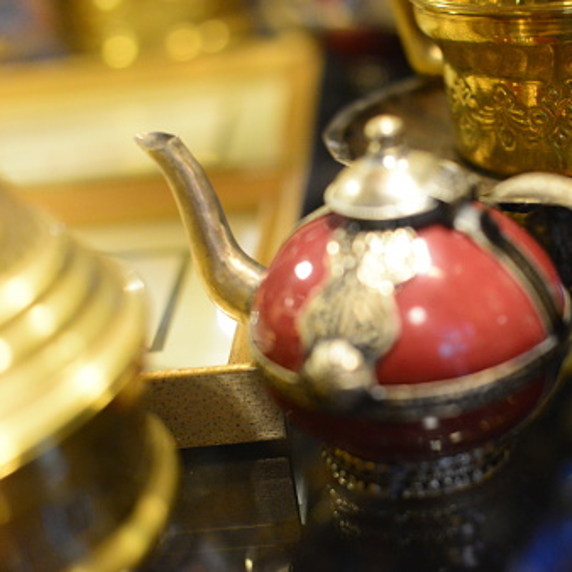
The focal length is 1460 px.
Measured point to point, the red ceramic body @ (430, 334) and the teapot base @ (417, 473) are 2 in apart.
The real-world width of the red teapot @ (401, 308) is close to 4 in.
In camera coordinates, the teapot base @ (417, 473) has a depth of 13 in.
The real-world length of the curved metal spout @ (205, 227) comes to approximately 2 in.
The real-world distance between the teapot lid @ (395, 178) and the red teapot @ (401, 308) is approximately 1 in.
